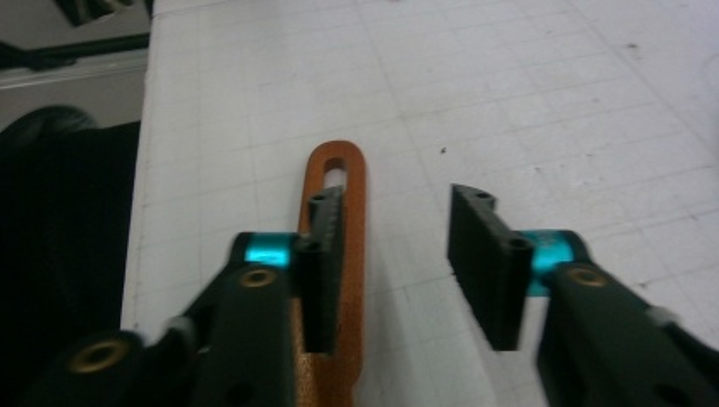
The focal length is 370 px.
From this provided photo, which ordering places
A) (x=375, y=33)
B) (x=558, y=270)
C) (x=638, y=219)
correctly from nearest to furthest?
(x=558, y=270) < (x=638, y=219) < (x=375, y=33)

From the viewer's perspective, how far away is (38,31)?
1270 mm

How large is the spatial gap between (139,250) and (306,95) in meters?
0.101

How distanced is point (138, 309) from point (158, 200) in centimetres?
4.5

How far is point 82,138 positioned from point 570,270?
0.312 m

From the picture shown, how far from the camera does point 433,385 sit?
113mm

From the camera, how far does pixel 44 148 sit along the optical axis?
0.251 m

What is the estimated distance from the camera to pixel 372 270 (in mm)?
134

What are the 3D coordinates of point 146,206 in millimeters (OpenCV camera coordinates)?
(-88, 1, 151)

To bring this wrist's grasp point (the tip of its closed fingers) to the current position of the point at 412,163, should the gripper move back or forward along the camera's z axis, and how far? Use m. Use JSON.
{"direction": "forward", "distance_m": 0.047}

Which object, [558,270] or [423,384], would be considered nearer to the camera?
[558,270]

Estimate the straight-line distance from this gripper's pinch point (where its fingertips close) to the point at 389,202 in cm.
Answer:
3.7

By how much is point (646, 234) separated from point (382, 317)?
10.6 centimetres

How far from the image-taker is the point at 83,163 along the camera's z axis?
24.5cm

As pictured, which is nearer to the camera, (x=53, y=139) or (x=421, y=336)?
(x=421, y=336)

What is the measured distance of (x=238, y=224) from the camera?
145 mm

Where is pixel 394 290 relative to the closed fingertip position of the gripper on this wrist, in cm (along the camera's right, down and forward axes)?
(0.3, 2.4, 1.7)

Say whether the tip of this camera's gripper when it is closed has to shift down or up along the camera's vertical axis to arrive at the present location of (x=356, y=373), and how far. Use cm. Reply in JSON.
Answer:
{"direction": "down", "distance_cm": 4.6}

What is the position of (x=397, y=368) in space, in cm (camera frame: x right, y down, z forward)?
(1.2, 5.2, 11.6)

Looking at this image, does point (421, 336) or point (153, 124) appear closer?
point (421, 336)

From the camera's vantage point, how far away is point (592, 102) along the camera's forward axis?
0.177 meters

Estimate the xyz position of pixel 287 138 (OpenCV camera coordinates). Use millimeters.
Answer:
(-33, -30, 169)

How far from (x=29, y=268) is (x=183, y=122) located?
0.445ft

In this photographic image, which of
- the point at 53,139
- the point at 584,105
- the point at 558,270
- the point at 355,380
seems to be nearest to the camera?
the point at 558,270

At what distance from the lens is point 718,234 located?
138 millimetres

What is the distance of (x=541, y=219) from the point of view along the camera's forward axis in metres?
0.143
